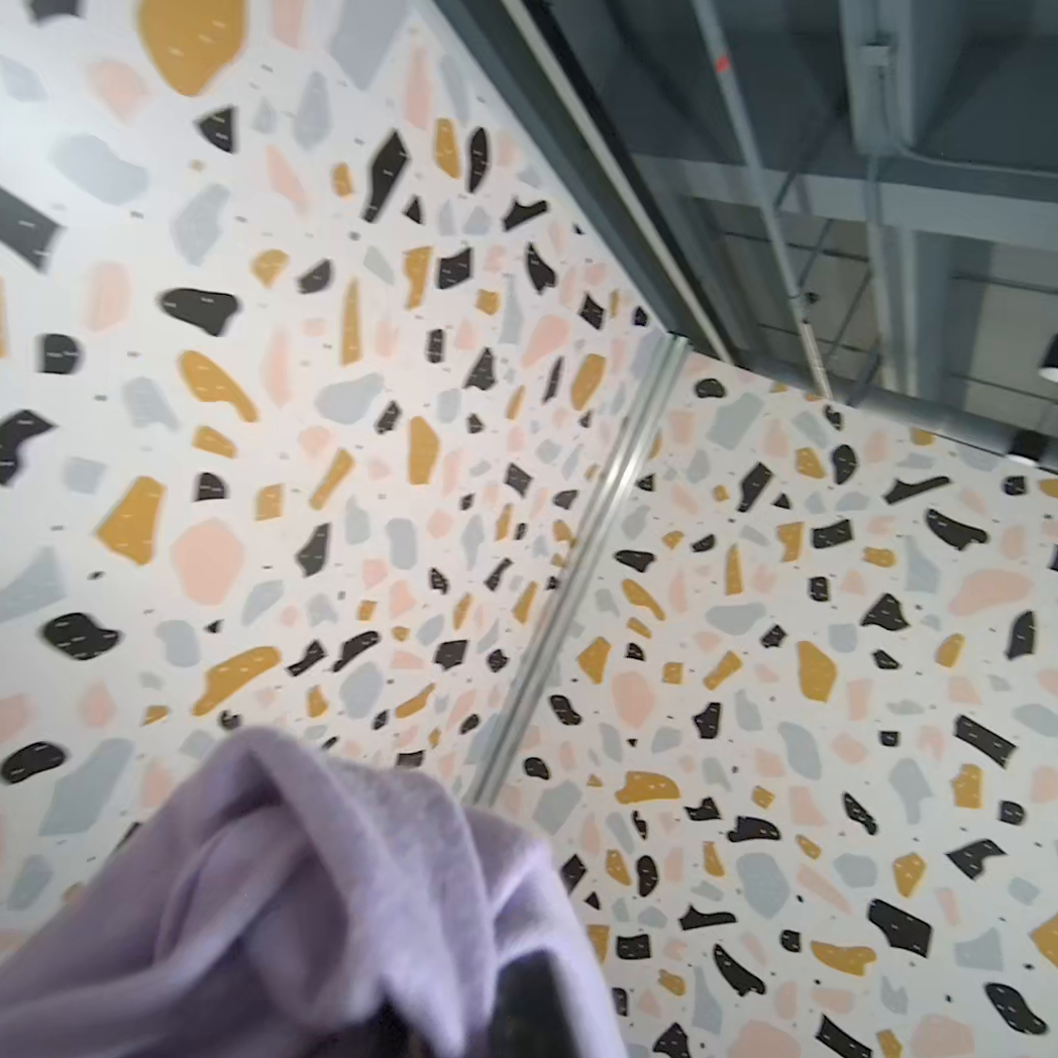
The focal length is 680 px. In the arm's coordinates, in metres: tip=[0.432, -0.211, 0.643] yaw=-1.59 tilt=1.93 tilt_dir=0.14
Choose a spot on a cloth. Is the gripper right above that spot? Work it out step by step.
Cloth: at (312, 891)
Spot straight below the gripper: (472, 927)
Gap right in the picture ≈ -0.023 m
Gap up in the picture ≈ -0.009 m (measured in the arm's xy plane; from this camera angle, the point appears above the landing spot)
Picture right, in the arm's axes = (cos(yaw), sin(yaw)) = (cos(-1.59), sin(-1.59)) = (-0.019, -1.000)
Picture up, in the arm's axes = (-sin(yaw), cos(yaw)) = (1.000, -0.019)
Move = gap right × picture right + gap up × picture up = -0.023 × (-0.019, -1.000) + (-0.009) × (1.000, -0.019) = (-0.009, 0.023) m
New position = tip + move = (0.432, -0.211) + (-0.009, 0.023) = (0.423, -0.188) m
Distance to move = √((-0.009)² + 0.023²) = 0.025 m
Lined up (within 0.02 m)? 0.025 ≥ 0.02, so no
